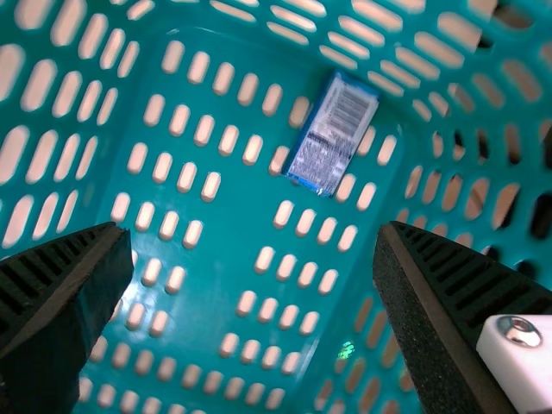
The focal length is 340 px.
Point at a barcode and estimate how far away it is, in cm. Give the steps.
Pixel: (349, 108)
Edges: (338, 131), (356, 94)
Size in pixels = √((356 − 338)² + (131 − 94)²) = 41 px
True size ≈ 2.7 cm
Depth = focal length × true size ÷ size in pixels = 340 × 2.7 ÷ 41 = 22.4 cm
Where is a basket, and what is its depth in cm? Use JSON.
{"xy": [153, 114], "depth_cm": 22.8}
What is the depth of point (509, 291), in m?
0.077
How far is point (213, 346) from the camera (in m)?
0.262
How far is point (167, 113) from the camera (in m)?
0.229
